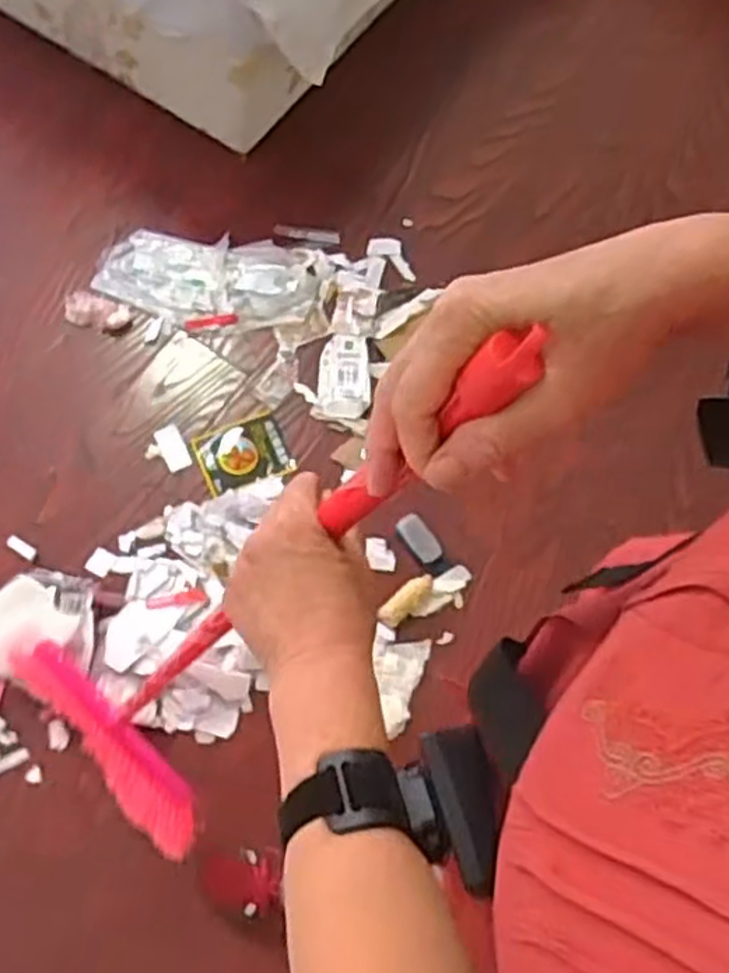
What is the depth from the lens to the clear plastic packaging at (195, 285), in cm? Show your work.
Edge pixels: (95, 272), (322, 293)
Physical size parallel to the image plane ≈ 36.5 cm
Apparent size = √((322 − 95)² + (293 − 272)²) = 228 px
Focal length ≈ 890 px
Distance from the camera = focal length × physical size / apparent size = 890 × 36.5 / 228 = 142.5 cm
